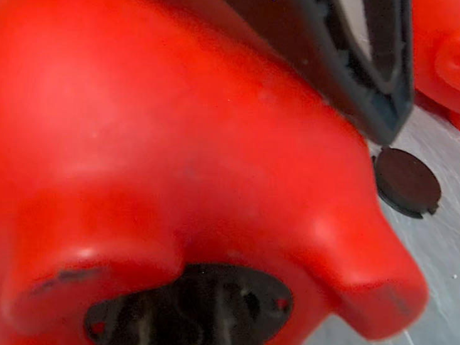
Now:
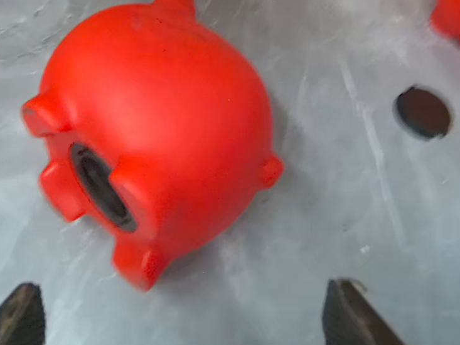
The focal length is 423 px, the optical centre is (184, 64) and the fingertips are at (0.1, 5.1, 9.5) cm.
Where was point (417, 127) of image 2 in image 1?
[402, 200]
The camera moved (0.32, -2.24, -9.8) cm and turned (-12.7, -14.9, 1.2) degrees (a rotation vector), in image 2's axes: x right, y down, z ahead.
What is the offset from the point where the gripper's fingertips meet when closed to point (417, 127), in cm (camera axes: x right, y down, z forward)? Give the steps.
Same point in image 1: (402, 200)
Lens distortion: small
Corrected for the turn = (402, 200) rotated by (12.7, 14.9, -1.2) degrees = (553, 111)
Disparity in x = 553 − 417 = 136 px
Pixels from centre = 553 − 184 = 369 px
Depth = (focal length × move right − pixels from centre × move ahead) ÷ disparity = (423 × 0.32 − 369 × (-9.8)) ÷ 136 = (135.36 − (-3616.2)) ÷ 136 = 3751.56 ÷ 136 = 27.6 cm
Right of the camera ≈ 15.2 cm
Down from the camera ≈ 3.8 cm
Offset = (right, down, depth) − fingertips = (15.2, 3.8, 27.6) − (0.1, 5.1, 9.5) = (15.1, -1.3, 18.1) cm
Would the fingertips close on that exact spot? no
